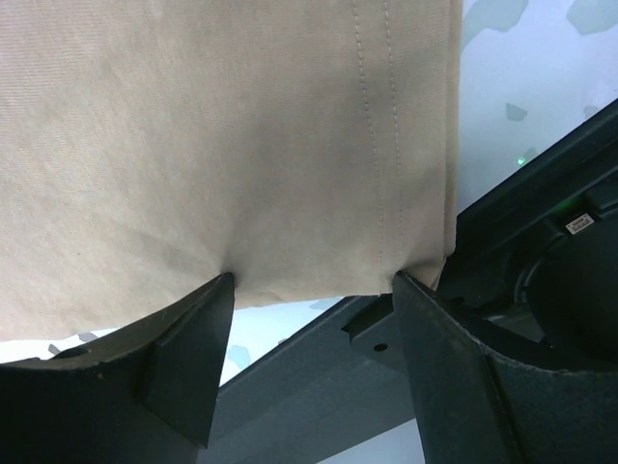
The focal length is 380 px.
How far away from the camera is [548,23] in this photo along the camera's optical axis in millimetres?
96

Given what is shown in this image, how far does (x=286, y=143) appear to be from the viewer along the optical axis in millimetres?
113

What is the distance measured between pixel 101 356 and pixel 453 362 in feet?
0.240

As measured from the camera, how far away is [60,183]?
117mm

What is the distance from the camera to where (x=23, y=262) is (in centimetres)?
13.6

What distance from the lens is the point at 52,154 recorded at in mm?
111

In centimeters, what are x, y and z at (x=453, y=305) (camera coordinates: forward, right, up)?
(10.7, 3.9, -1.9)

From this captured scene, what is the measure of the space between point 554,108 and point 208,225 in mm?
115

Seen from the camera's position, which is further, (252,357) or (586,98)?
(252,357)

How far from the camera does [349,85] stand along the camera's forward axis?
10.3cm

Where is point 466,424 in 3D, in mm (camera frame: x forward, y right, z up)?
(79, 32, -39)

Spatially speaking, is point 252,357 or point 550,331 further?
point 252,357

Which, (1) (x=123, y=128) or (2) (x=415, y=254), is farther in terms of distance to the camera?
(2) (x=415, y=254)

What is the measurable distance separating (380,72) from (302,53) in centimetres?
2.1

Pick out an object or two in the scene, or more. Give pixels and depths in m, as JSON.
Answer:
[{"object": "tan t-shirt", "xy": [222, 135], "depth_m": 0.111}]

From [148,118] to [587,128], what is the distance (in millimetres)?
131

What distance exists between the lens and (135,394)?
7.0cm

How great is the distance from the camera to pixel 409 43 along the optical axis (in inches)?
3.76
